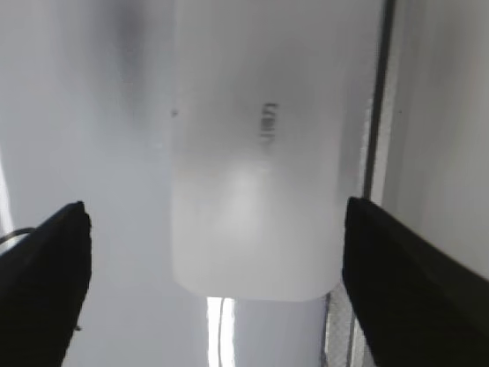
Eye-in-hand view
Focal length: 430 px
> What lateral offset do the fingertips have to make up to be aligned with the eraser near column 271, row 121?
Right 2.0 centimeters
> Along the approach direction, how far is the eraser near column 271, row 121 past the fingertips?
3.8 centimeters
